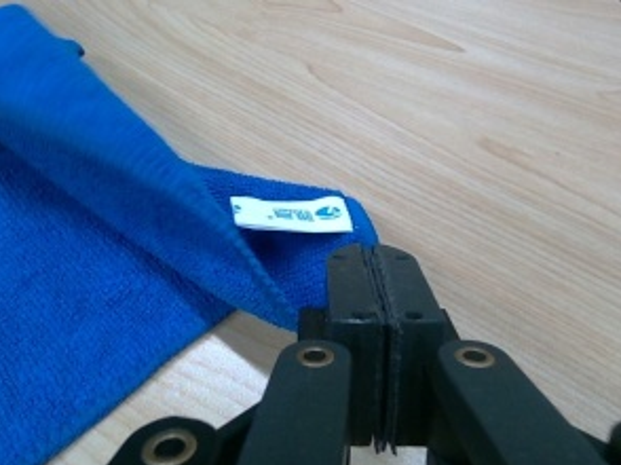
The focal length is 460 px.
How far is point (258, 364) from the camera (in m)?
0.139
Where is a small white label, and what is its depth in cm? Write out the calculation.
Position in the image: (290, 214)
Edge pixels: (235, 215), (349, 215)
Span in the image = 349 - 235 = 114 px
Actual span ≈ 3.6 cm
Distance = focal length · actual span / span in the image = 460 · 3.6 / 114 = 14.5 cm
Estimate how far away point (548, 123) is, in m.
0.190
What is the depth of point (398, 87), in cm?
20.9
